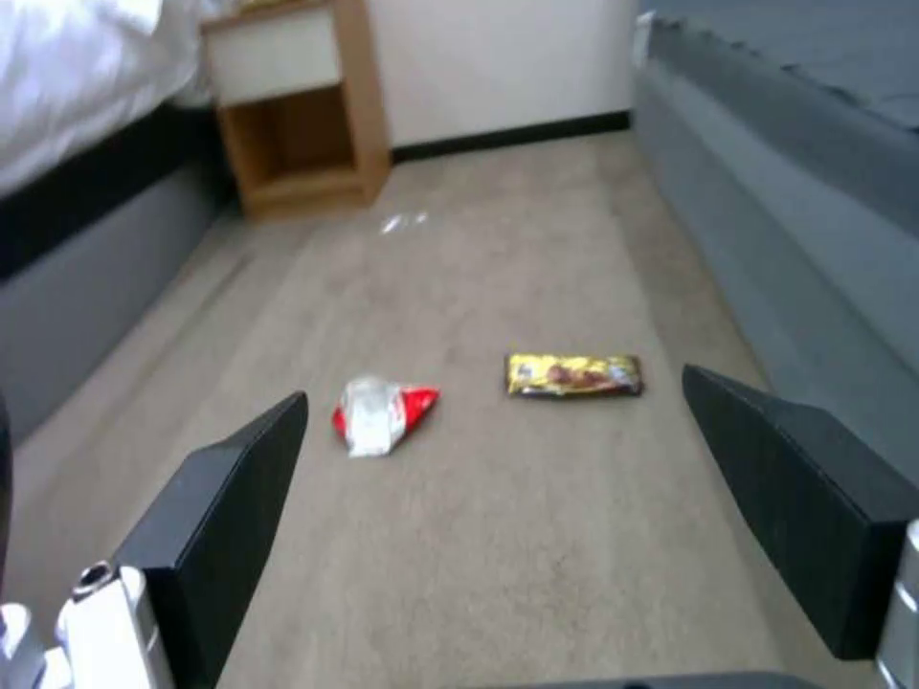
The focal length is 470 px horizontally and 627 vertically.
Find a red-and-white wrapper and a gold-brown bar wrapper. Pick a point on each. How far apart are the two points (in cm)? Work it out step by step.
Red-and-white wrapper: at (374, 414), depth ≈ 69.1 cm
Gold-brown bar wrapper: at (531, 374), depth ≈ 71.8 cm
Offset in the image plane ≈ 23.7 cm
Depth offset = 71.8 - 69.1 = 2.7 cm
Total distance = sqrt(offset in the image plane^2 + depth offset^2) = sqrt(23.7^2 + 2.7^2) = 23.9 cm
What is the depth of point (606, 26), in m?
1.46
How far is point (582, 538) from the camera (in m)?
0.53
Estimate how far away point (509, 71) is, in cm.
153.6
